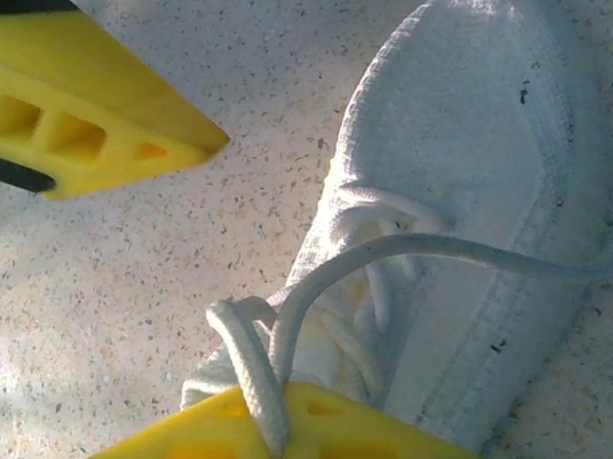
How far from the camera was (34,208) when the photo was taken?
320 mm

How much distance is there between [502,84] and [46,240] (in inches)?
10.41

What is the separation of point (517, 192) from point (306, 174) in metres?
0.10

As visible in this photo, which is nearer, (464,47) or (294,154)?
(464,47)

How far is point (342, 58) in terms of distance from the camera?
0.24 metres

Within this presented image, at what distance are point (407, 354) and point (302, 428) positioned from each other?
0.08 metres

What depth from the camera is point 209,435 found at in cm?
7.3

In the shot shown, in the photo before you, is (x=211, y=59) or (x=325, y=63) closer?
(x=325, y=63)

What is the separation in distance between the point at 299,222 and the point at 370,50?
8.3 centimetres

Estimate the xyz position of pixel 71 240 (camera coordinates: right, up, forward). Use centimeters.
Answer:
(-13.7, -0.7, 29.5)

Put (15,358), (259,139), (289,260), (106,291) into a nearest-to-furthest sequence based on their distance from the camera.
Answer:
(289,260) < (259,139) < (106,291) < (15,358)

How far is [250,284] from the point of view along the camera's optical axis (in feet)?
0.76

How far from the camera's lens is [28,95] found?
9.7 centimetres

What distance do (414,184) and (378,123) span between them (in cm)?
2.6

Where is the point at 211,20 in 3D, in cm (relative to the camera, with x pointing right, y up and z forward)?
(-5.3, 11.7, 28.5)

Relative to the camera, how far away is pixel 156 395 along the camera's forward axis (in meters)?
0.24

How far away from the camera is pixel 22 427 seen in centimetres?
27.7

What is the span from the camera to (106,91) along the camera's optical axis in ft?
0.35

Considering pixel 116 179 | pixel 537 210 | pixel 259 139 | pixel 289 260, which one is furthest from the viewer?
pixel 259 139

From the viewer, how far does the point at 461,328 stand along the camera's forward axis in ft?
0.51

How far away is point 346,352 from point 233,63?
0.18 meters

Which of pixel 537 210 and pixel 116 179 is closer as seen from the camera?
pixel 116 179

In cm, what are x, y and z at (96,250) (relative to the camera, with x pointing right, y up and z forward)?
(-11.7, -1.2, 28.4)
